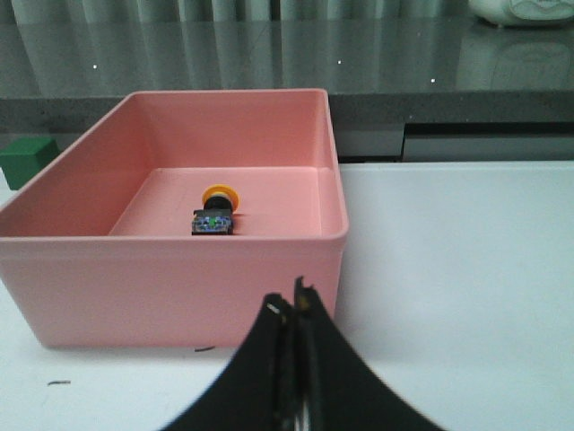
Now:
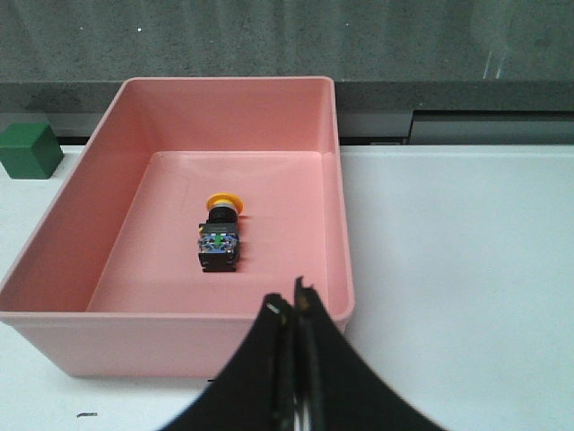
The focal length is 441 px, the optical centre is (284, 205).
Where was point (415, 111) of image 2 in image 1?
[406, 126]
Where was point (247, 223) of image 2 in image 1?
[242, 219]
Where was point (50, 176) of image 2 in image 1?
hidden
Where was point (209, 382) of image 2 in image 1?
[196, 351]
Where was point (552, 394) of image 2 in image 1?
[572, 359]
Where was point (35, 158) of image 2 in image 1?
[37, 166]
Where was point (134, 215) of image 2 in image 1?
[128, 215]
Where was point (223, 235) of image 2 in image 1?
[218, 218]
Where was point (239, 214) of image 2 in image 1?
[235, 209]
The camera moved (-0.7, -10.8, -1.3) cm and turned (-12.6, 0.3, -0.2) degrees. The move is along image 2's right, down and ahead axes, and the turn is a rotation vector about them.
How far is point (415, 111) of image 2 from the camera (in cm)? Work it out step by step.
In image 1: (406, 126)
Lens distortion: small
Corrected for the turn = (406, 126) rotated by (12.6, -0.3, 0.2) degrees = (412, 21)
Parallax in y = 21 - 111 = -90 px
Pixels from centre = 21 - 205 = -184 px
Depth = (focal length * move down - pixels from centre * move ahead) / parallax = (441 * (-10.8) - (-184) * (-1.3)) / (-90) = (-4762.8 - 239.2) / (-90) = -5002 / (-90) = 55.6 cm
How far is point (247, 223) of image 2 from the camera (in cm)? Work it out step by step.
In image 1: (242, 219)
Lens distortion: small
Corrected for the turn = (242, 219) rotated by (12.6, -0.3, 0.2) degrees = (239, 121)
Parallax in y = 121 - 223 = -102 px
Pixels from centre = 121 - 205 = -84 px
Depth = (focal length * move down - pixels from centre * move ahead) / parallax = (441 * (-10.8) - (-84) * (-1.3)) / (-102) = (-4762.8 - 109.2) / (-102) = -4872 / (-102) = 47.8 cm
